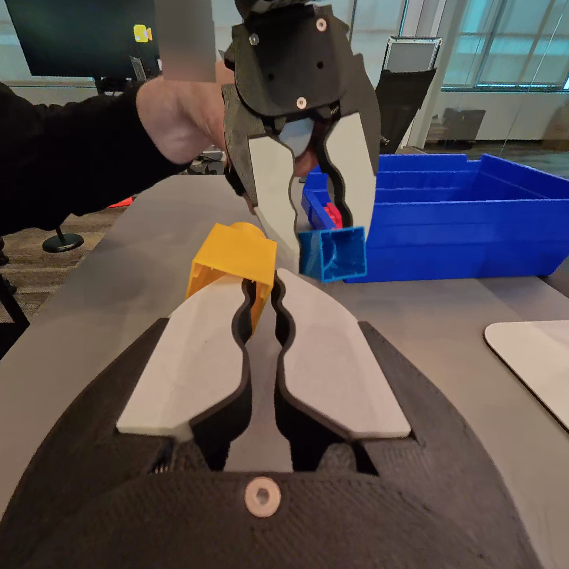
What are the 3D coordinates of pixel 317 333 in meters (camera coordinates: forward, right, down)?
(0.091, 0.009, 0.015)

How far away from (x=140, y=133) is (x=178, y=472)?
0.30 metres

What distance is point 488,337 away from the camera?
0.963 feet

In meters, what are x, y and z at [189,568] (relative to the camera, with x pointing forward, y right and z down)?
(0.041, -0.014, 0.040)

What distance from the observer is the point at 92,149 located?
0.908 feet

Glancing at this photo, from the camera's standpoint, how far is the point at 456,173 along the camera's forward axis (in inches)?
19.86

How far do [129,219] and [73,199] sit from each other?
0.18 metres

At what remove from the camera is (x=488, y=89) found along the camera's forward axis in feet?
15.37

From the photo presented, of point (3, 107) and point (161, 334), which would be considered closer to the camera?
point (161, 334)

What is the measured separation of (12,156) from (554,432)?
50.2 cm

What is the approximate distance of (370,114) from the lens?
0.19 m

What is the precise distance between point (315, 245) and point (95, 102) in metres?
0.26

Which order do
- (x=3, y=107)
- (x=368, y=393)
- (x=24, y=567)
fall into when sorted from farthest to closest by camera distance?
(x=3, y=107) > (x=368, y=393) > (x=24, y=567)

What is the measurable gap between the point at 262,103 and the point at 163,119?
5.19 inches

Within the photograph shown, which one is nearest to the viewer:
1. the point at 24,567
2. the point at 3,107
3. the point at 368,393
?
the point at 24,567

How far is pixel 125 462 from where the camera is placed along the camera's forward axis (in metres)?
0.06

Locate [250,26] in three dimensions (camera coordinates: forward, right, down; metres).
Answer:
(0.170, -0.021, -0.147)

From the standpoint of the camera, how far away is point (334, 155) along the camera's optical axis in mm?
195

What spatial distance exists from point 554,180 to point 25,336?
2.013ft

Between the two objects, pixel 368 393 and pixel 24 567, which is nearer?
pixel 24 567

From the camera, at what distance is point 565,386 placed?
0.25 metres

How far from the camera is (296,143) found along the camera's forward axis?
0.21 m

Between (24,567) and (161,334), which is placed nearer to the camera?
(24,567)
